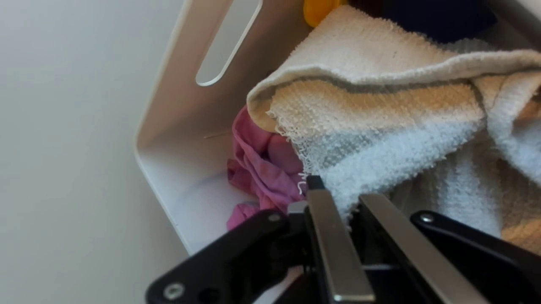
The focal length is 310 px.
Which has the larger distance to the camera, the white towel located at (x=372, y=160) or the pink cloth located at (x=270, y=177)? The pink cloth
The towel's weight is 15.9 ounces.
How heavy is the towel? 15.9 ounces
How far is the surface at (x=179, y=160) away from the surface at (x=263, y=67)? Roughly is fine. 14 cm
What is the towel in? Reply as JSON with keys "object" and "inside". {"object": "towel", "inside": "white basket"}
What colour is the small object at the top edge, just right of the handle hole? Yellow-orange
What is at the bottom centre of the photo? It is a black and metallic robot gripper.
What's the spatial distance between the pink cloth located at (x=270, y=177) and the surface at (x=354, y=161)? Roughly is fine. 11 cm
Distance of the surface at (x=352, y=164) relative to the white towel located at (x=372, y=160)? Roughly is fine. 1 cm
